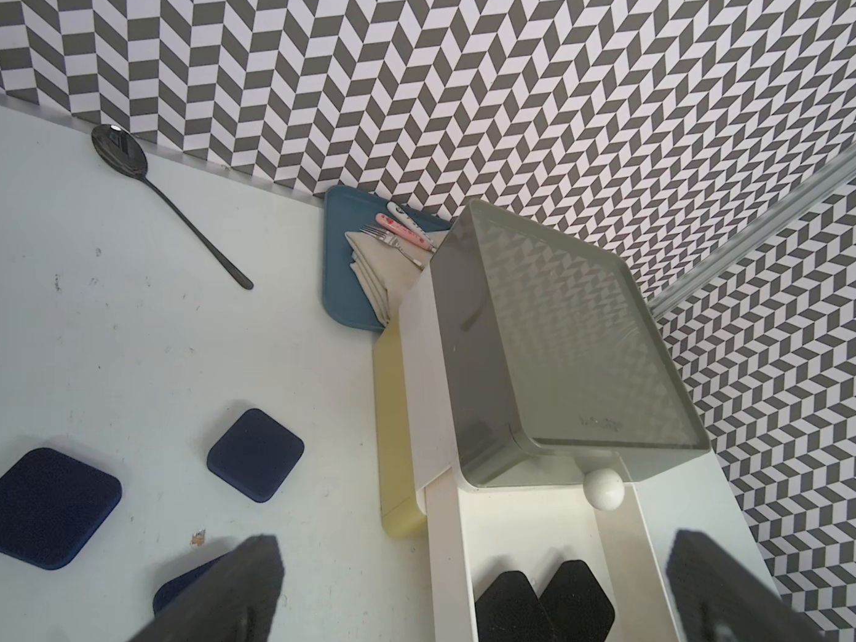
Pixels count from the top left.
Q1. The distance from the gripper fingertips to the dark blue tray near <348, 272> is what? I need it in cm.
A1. 44.1 cm.

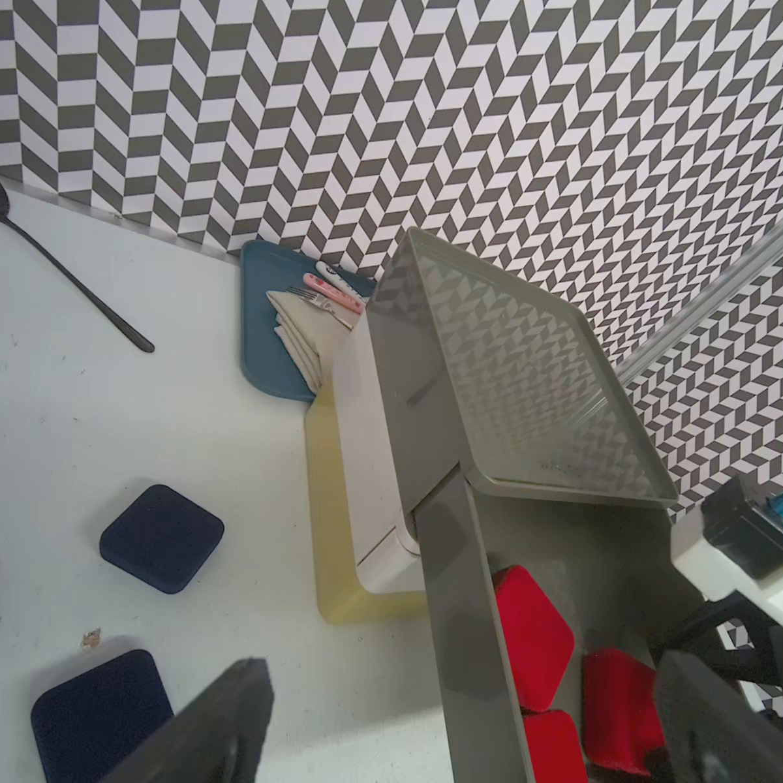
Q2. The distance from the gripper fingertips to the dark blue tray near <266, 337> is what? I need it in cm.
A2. 42.2 cm.

